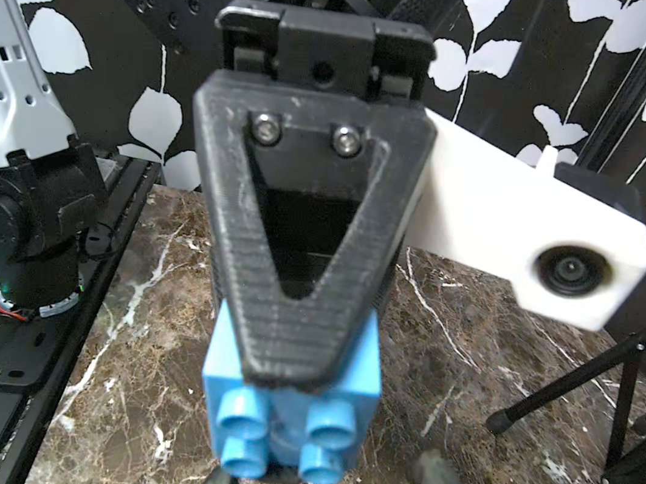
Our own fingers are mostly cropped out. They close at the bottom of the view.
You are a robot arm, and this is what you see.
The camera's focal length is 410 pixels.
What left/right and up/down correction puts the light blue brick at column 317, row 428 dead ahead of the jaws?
left by 0.001 m, up by 0.026 m

